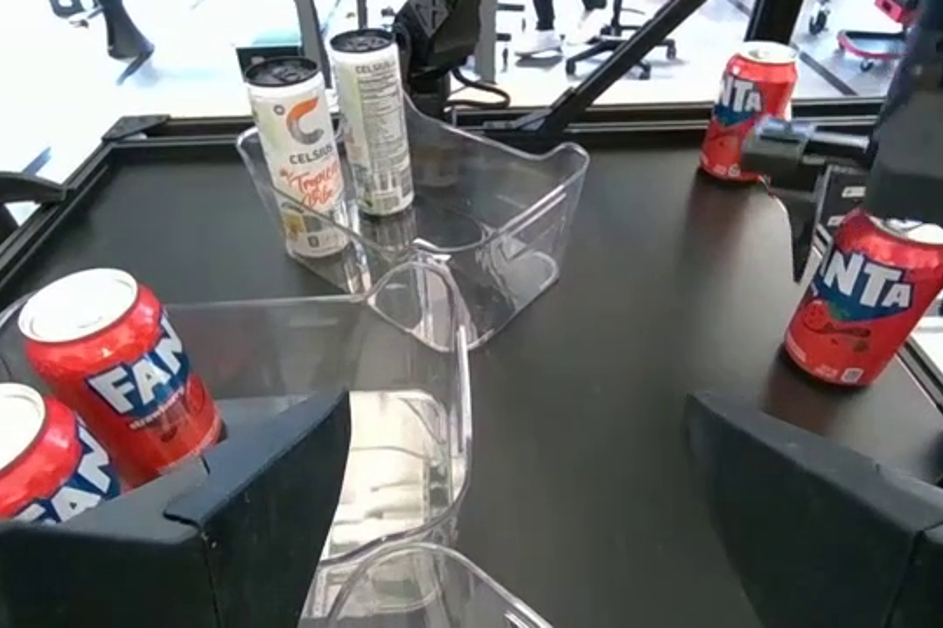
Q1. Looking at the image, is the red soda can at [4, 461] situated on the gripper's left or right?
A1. left

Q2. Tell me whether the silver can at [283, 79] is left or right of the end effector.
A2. left

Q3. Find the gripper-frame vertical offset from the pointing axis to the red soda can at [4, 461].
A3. down 69 millimetres

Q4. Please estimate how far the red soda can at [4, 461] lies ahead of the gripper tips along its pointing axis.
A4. 86 millimetres

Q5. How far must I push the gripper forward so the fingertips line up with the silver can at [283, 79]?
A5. 351 millimetres

